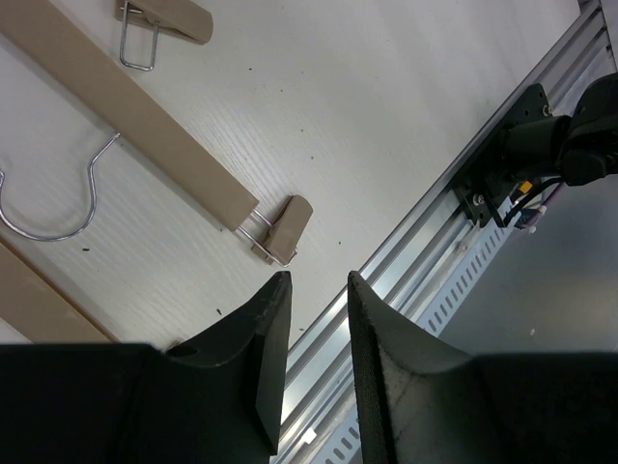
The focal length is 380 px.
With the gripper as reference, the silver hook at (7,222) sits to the left.
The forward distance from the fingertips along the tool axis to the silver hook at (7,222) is 5.0 cm.
